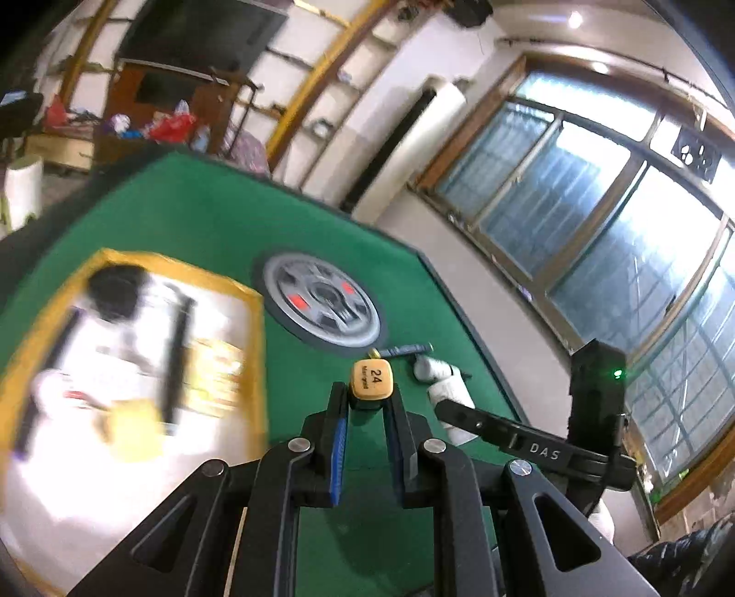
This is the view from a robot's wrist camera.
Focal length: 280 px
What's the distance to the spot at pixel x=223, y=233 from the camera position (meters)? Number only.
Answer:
0.39
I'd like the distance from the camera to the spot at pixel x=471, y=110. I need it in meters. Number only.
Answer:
1.68
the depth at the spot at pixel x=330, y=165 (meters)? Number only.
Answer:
2.09
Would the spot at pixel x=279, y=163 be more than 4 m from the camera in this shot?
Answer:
No.
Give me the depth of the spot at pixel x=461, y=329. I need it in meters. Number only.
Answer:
0.67
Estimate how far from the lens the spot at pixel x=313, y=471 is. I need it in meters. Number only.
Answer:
0.07
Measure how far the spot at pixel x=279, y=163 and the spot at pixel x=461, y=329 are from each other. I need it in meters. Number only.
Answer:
2.00
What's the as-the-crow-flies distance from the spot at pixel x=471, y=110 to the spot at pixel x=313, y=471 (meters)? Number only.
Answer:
2.49
